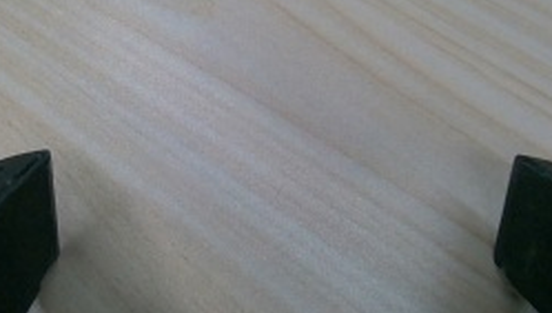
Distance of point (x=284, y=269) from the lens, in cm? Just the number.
9.9

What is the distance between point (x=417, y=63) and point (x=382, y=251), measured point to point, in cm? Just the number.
5.0

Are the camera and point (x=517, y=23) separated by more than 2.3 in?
Yes.

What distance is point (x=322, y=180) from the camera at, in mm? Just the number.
108

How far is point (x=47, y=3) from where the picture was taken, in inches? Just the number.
4.8

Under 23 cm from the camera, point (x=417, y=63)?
Yes.

